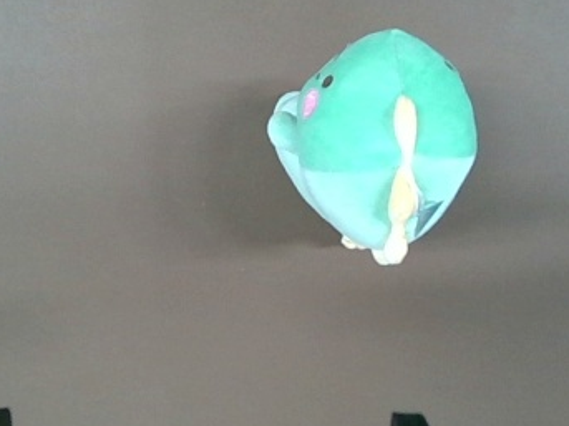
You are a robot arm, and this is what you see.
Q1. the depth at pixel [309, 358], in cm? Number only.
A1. 55.5

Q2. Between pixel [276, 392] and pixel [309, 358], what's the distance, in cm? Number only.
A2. 4.2

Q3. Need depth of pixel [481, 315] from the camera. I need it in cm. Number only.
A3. 55.4

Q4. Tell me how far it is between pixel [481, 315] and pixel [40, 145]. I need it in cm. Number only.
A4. 39.4

